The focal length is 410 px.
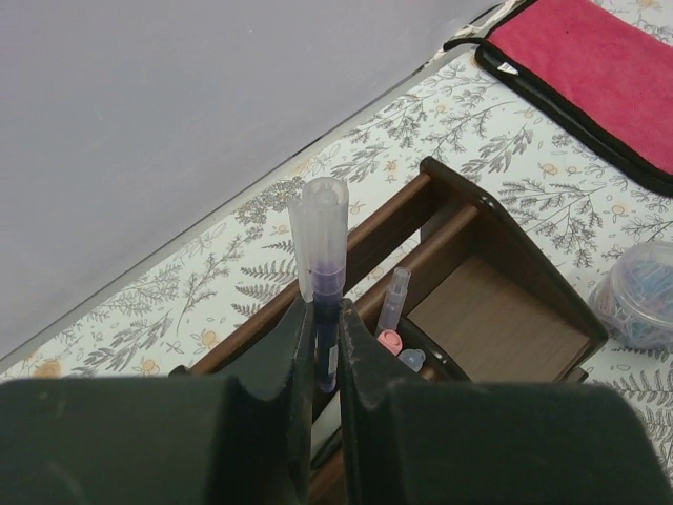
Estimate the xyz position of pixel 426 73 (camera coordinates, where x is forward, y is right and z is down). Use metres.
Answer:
(0.504, 0.121, -0.225)

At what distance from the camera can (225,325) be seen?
0.367 meters

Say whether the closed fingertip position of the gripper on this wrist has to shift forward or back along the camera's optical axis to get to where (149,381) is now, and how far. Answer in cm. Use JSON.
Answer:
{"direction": "back", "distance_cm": 11.5}

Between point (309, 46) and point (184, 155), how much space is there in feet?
0.543

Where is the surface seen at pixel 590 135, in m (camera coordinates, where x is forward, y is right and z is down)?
(0.389, 0.250, -0.115)

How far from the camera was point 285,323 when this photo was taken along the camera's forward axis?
0.115 m

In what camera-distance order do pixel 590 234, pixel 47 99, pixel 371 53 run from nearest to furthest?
1. pixel 47 99
2. pixel 590 234
3. pixel 371 53

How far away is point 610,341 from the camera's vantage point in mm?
298

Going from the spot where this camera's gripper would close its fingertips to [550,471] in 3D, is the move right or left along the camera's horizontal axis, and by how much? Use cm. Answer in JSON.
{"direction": "right", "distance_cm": 1.7}

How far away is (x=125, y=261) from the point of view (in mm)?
434

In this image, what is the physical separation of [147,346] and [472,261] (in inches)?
11.39

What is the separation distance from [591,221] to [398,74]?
0.941 ft

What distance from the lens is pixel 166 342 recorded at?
0.370m

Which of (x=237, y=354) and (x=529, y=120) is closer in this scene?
(x=237, y=354)

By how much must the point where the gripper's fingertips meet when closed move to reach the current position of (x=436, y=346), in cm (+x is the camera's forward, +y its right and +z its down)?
(5.6, 5.6, 2.7)

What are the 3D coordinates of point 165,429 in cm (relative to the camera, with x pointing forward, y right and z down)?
(3.2, -1.3, 1.3)

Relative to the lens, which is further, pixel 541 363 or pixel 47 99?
pixel 47 99

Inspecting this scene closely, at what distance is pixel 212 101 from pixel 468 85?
281 mm

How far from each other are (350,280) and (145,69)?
24.4cm

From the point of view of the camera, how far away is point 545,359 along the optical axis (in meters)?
0.219

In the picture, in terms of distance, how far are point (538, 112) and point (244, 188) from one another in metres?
0.324

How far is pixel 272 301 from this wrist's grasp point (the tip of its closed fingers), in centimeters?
7.4

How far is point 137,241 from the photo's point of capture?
1.403 ft

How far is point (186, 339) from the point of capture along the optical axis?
1.206 feet

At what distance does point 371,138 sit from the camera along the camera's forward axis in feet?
1.474

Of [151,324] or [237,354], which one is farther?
[151,324]

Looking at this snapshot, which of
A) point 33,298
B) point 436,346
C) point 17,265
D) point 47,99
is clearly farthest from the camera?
point 33,298
